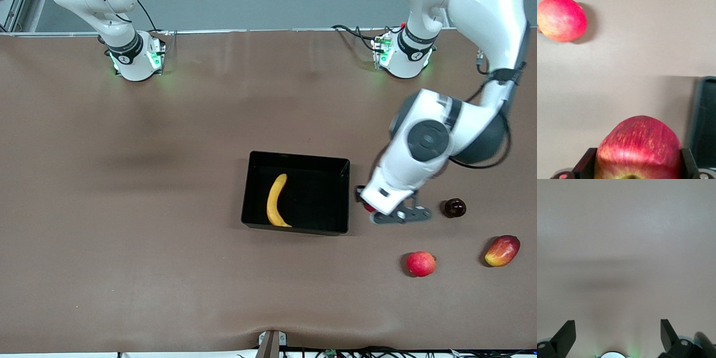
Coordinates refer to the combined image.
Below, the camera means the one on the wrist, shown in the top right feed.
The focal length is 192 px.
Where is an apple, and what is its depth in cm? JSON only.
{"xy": [638, 148], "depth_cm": 13.0}
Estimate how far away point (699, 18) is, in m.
0.34
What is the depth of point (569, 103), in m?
0.39
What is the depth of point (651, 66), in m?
0.36
